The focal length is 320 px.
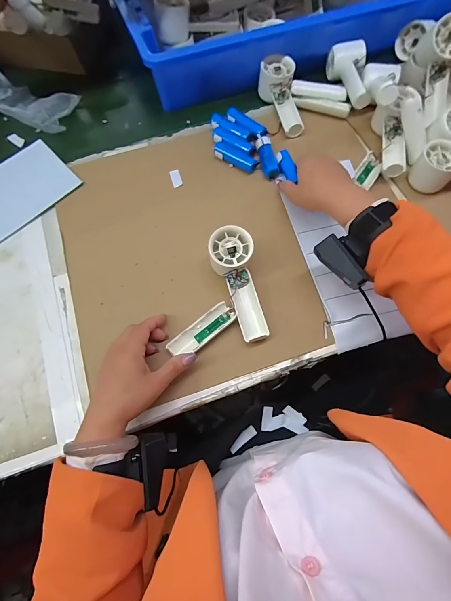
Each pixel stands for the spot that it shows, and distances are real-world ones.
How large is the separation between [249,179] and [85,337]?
347 mm

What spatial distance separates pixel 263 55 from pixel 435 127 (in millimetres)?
306

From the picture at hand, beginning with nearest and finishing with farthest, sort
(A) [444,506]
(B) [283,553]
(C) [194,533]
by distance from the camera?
(A) [444,506] < (B) [283,553] < (C) [194,533]

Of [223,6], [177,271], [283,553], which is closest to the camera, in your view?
[283,553]

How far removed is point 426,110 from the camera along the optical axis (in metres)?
0.525

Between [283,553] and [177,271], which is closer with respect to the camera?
[283,553]

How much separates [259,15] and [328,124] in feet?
0.845

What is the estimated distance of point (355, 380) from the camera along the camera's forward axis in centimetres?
69.8

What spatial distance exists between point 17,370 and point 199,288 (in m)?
0.261

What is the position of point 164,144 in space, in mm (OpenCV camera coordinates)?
(-104, -265, 542)

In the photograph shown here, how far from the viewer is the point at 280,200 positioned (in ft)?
1.632

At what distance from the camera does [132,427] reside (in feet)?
1.259

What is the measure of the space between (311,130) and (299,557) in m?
0.574

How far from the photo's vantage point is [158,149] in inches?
21.24

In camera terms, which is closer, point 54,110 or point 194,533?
point 194,533

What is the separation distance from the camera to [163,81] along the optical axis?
52.8cm

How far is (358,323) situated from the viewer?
0.419 meters

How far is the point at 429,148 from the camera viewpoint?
46.8 cm

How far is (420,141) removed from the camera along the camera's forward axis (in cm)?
49.0

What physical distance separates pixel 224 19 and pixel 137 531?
0.773 metres

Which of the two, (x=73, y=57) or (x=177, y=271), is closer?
(x=177, y=271)

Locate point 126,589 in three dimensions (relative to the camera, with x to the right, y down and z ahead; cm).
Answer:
(-8.7, 25.3, 27.9)

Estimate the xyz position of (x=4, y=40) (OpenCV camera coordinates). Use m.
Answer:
(-0.418, -0.491, 0.602)
